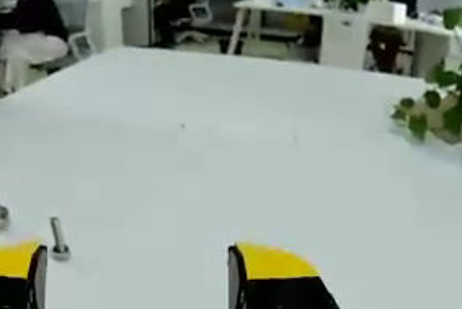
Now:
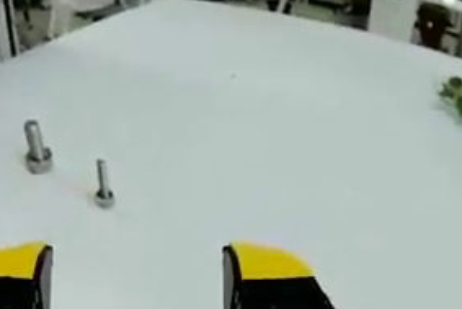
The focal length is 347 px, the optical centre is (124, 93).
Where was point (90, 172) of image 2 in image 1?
[45, 229]
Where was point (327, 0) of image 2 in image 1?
[278, 35]
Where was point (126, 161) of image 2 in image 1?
[80, 215]
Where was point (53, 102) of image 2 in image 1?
[10, 157]
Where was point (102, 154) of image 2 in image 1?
[56, 211]
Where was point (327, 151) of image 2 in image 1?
[278, 188]
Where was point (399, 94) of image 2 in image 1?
[350, 122]
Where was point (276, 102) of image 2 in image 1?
[226, 145]
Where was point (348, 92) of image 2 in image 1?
[298, 127]
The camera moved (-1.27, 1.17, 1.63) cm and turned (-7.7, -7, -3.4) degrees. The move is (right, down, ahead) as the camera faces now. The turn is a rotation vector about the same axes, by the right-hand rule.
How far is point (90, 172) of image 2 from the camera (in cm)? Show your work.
In image 1: (45, 229)
Lens distortion: too large to triangulate
Depth by eye ≈ 41.6 cm
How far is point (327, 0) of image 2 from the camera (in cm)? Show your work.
In image 1: (278, 35)
Lens distortion: too large to triangulate
Depth by eye ≈ 389.6 cm
